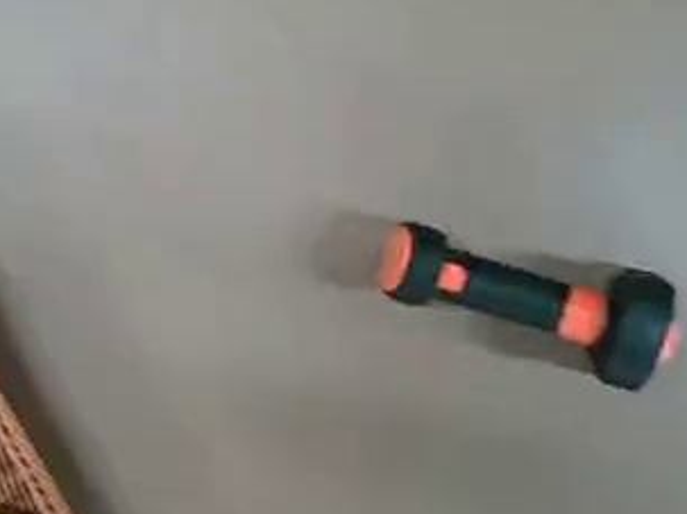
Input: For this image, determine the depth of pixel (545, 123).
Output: It's 58.4 centimeters away.
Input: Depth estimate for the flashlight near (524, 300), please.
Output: Roughly 52.9 centimeters.
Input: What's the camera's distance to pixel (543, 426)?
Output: Roughly 60.5 centimeters from the viewpoint.
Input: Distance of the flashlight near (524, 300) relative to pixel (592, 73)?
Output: I get 16.3 centimeters.
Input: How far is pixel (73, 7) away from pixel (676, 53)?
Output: Best guess: 38.7 centimeters.
